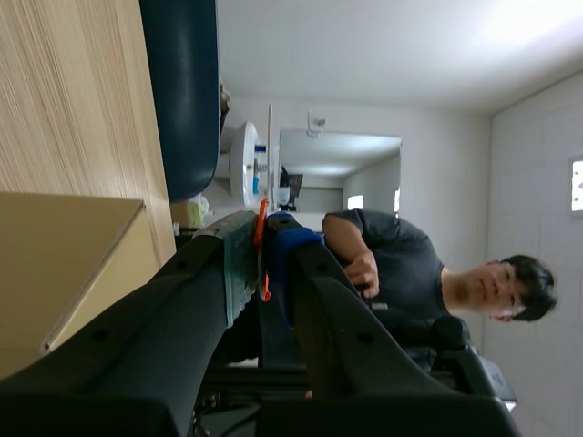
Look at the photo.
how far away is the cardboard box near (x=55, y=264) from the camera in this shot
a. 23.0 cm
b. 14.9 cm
b.

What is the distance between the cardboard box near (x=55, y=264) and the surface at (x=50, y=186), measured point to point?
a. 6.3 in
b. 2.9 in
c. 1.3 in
a.

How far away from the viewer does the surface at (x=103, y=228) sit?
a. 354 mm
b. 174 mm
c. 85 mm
b.

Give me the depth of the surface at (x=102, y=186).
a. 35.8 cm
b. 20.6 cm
a.

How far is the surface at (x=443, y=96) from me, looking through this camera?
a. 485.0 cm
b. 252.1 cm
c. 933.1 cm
b.

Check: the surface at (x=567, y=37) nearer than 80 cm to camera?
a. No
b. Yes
a.

